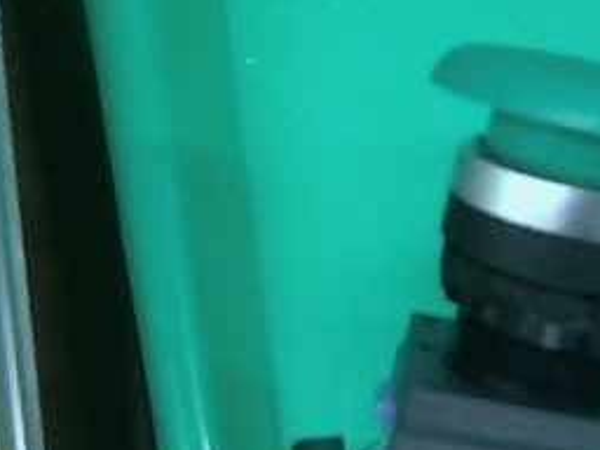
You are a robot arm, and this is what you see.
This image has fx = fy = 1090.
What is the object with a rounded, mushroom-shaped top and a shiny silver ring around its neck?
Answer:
A push button
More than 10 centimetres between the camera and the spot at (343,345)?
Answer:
Yes
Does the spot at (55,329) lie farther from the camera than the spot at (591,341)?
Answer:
Yes
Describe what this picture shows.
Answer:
A close-up shows a green mushroom-head push button with a silver collar and a dark base, in front of a smooth green surface with a dark strip along the left.
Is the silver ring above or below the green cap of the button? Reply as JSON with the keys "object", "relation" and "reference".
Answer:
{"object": "silver ring", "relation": "below", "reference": "green cap"}
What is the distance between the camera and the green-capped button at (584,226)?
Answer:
The green-capped button at (584,226) sits about 12.0 centimetres away.
